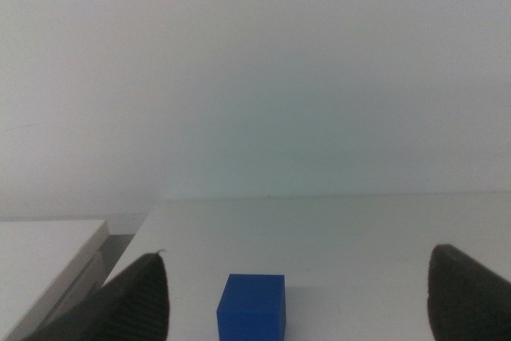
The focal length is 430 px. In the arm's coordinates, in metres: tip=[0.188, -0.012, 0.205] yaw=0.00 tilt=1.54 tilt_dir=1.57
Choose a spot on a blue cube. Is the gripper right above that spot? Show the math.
Blue cube: at (253, 305)
Where the gripper would land: below the image
Error right in the image ~ -0.026 m
Error up in the image ~ 0.172 m
Image right, in the arm's axes = (cos(yaw), sin(yaw)) = (cos(0.00), sin(0.00)) = (1.000, 0.000)
Image up, in the arm's axes = (-sin(yaw), cos(yaw)) = (0.000, 1.000)
Move = error right * image right + error up * image up = -0.026 * (1.000, 0.000) + 0.172 * (0.000, 1.000) = (-0.026, 0.172) m
Target = tip + move = (0.188, -0.012) + (-0.026, 0.172) = (0.162, 0.160) m
Distance to move = sqrt((-0.026)**2 + 0.172**2) = 0.174 m
Lined up (within 0.02 m)? 0.174 >= 0.02, so no
